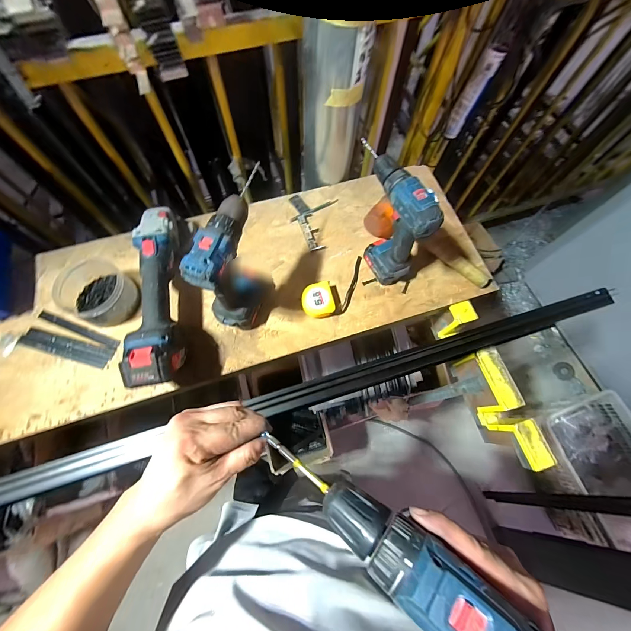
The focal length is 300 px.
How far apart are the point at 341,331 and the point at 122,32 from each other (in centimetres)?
64.0

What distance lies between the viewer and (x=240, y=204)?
1.449 feet

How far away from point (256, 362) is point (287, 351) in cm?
6.4

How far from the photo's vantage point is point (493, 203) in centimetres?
164.6

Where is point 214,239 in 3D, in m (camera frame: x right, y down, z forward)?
(-0.136, -0.103, 0.400)

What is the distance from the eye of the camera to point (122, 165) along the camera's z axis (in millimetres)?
732

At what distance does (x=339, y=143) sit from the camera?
25.16 inches

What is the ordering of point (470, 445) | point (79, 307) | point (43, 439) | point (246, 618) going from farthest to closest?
point (470, 445) > point (43, 439) > point (79, 307) > point (246, 618)

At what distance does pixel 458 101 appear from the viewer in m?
0.826

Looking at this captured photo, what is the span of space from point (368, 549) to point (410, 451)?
1330 mm

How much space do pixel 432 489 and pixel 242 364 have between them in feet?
3.733

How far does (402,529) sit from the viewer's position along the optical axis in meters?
0.213

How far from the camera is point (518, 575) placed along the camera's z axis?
213mm

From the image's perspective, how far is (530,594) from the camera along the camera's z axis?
0.673 ft

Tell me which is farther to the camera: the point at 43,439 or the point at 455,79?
the point at 43,439

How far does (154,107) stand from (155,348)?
21.89 inches

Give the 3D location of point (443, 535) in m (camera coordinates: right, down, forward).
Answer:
(0.095, 0.163, 0.219)

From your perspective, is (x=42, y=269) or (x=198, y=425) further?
(x=42, y=269)

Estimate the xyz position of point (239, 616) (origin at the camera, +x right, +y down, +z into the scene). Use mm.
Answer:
(-65, 258, 254)

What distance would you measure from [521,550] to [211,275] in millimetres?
1576

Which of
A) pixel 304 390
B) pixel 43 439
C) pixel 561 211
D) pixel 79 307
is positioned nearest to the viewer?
pixel 304 390

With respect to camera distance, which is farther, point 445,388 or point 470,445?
point 470,445

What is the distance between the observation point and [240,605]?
0.264m
